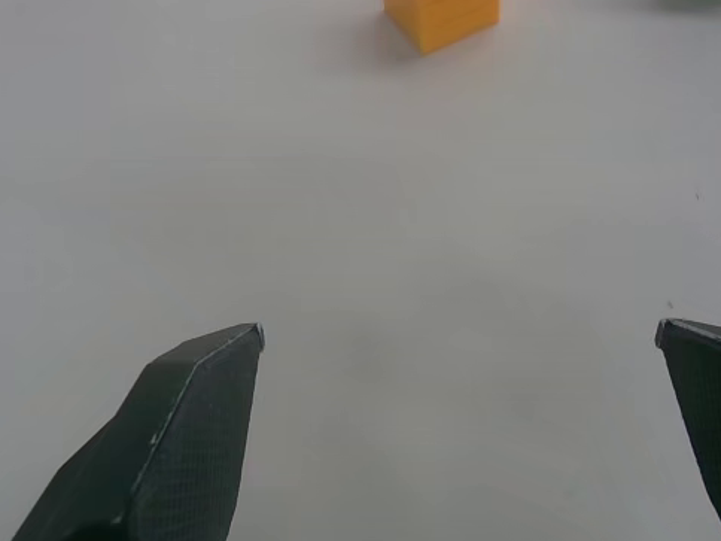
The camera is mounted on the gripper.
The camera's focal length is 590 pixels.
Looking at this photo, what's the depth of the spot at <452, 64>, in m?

0.194 m

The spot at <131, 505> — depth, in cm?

5.6 cm

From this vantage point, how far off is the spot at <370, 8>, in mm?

220 mm

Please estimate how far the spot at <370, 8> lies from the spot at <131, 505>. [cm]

20.5 cm

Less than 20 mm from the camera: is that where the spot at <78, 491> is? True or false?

false

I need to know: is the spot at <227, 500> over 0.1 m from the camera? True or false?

false

